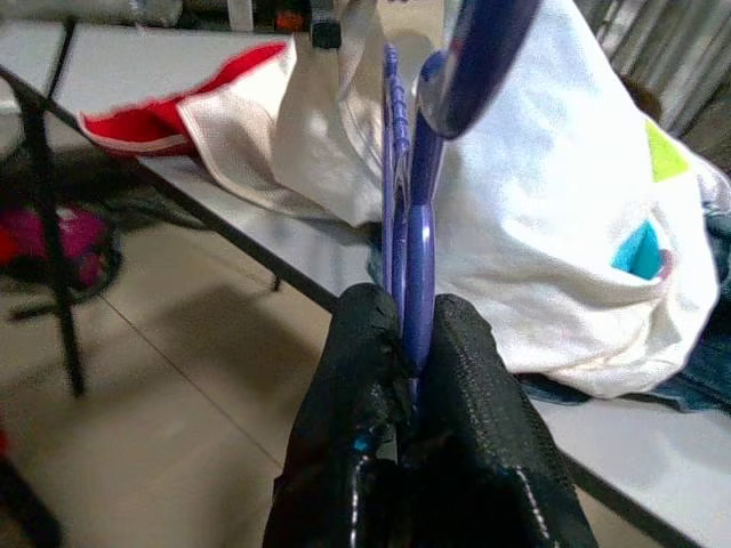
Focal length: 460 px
Prompt: What is the distance between the camera and point (612, 440) in millimetres? Just the number.
Response: 264

Prompt: Please compute the straight-line distance between the white garment seen at (560, 227) and point (326, 208). (in millimetres) Just the number.
Response: 203

Prompt: How much farther away does point (247, 445) sit than point (637, 434) in millimetres? Just the number.
Response: 647

Prompt: Is point (326, 208) at a shallower depth than the white garment seen at (560, 227)? (Y/N)
Response: N

Prompt: Identify whichever of point (85, 433) and point (685, 293) lies farther from the camera.
Response: point (85, 433)

Prompt: Depth reading at point (243, 243) in millimetres? Just the number.
Response: 358

Prompt: Find the distance between point (612, 440) and point (637, 434). (in millimetres) Just the number.
Response: 18

